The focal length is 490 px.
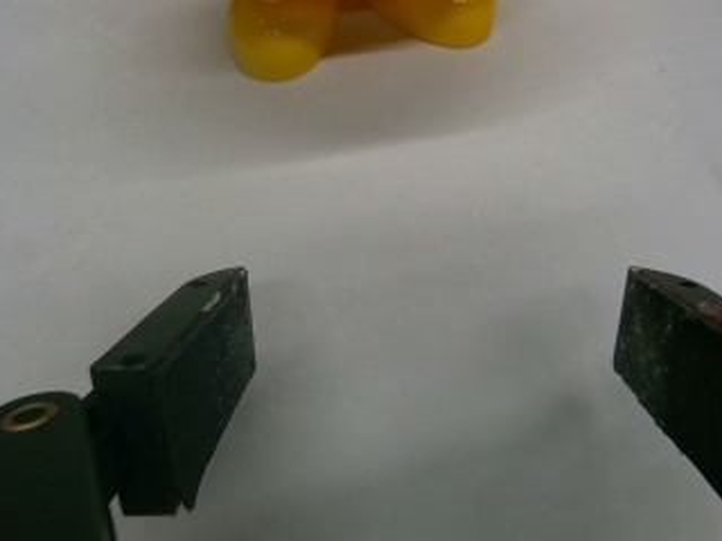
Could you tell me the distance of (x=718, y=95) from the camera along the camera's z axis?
15.1 cm

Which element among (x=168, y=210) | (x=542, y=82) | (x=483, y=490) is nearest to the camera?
(x=483, y=490)

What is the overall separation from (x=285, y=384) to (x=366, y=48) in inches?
4.39

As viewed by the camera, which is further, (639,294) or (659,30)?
(659,30)

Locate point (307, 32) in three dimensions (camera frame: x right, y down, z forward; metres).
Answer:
(-0.015, -0.070, 0.145)

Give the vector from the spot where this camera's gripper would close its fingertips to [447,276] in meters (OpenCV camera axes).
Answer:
(0.005, -0.005, 0.007)

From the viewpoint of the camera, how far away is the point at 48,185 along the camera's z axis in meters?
0.132

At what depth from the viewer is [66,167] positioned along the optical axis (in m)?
0.134

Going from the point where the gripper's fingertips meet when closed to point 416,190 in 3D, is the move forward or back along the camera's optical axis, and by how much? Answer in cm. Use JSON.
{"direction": "forward", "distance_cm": 1.9}

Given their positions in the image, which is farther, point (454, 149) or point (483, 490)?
point (454, 149)

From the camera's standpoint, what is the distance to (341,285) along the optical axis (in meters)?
0.118

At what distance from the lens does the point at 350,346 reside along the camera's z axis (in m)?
0.111

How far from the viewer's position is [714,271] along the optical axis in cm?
12.0

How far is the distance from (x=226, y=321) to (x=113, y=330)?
0.044 metres

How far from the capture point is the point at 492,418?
0.338 feet

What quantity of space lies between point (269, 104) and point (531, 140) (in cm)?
7.8

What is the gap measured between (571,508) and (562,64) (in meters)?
0.133

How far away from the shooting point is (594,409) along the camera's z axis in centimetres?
10.4

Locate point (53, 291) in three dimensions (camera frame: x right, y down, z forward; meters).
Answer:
(-0.072, 0.005, 0.117)

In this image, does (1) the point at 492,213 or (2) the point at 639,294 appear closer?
(2) the point at 639,294

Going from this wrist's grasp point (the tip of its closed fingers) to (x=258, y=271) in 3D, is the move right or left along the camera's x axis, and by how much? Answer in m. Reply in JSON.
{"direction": "left", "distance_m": 0.041}

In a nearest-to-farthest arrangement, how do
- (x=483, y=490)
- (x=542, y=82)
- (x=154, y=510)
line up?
(x=154, y=510), (x=483, y=490), (x=542, y=82)

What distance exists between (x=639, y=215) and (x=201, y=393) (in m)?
0.118

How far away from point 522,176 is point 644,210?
34 millimetres

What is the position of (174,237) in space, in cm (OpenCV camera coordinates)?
(-4.6, -0.8, 12.4)

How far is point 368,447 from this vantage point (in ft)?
0.329

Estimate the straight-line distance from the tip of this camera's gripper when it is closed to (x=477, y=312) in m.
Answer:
0.012
